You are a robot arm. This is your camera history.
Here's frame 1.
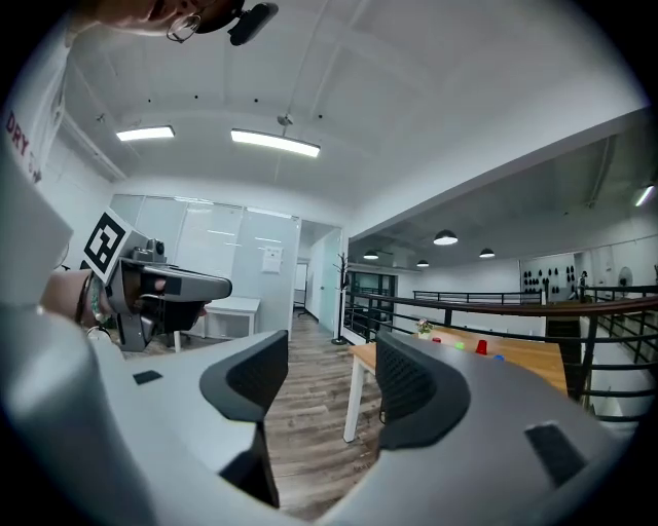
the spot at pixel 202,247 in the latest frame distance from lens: 2.26 metres
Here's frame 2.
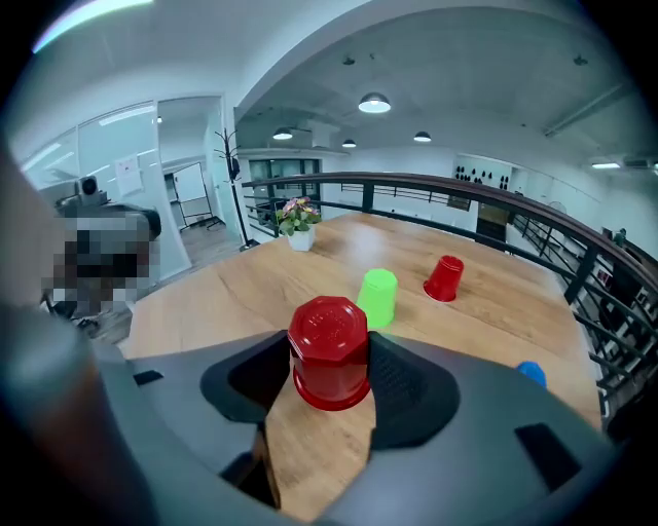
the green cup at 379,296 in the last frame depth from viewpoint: 0.21 metres
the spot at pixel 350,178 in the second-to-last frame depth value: 3.29 metres
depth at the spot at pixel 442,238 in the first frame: 2.77 metres
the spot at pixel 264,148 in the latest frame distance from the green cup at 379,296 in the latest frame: 5.66 metres
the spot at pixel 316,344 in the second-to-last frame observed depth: 2.57 metres
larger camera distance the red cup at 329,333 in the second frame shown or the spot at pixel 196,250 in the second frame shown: the spot at pixel 196,250 in the second frame shown
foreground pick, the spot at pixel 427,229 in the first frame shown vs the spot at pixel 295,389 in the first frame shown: the spot at pixel 295,389 in the first frame shown
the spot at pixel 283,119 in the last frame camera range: 3.76 metres
